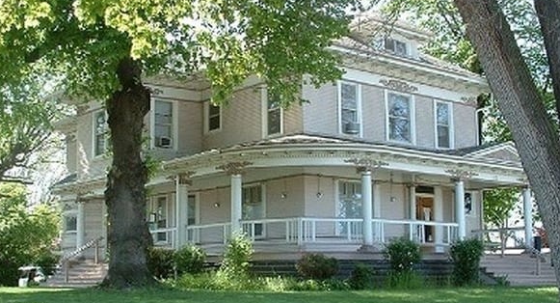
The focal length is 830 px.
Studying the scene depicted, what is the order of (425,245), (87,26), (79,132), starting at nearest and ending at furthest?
(87,26) < (425,245) < (79,132)

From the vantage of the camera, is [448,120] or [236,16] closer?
[236,16]

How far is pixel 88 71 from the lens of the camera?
20528 millimetres

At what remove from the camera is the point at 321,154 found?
25.0 meters

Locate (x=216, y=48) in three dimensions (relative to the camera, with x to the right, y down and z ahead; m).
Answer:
(-1.43, -2.31, 18.56)

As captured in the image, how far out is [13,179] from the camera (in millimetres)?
43133

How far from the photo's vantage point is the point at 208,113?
31273 mm

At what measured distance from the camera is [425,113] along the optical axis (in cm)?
3071

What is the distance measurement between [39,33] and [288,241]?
11.0 metres

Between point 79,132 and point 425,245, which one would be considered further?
point 79,132

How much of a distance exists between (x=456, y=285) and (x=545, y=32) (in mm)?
13652

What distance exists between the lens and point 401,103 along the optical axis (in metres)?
30.1

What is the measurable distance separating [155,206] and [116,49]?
600 inches

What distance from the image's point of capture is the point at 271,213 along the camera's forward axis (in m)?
28.0

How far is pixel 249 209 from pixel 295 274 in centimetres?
547

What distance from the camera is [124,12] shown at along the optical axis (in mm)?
15929

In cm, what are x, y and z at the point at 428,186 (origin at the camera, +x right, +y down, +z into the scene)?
(546, 130, 3059)

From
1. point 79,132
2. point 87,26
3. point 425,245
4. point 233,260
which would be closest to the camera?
point 87,26

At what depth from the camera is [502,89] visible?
40.9 feet

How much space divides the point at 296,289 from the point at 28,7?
11.4 meters

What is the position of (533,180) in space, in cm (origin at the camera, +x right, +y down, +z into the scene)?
(376, 44, 1238)

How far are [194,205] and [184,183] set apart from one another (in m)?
3.05

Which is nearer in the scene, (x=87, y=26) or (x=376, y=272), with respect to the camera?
(x=87, y=26)
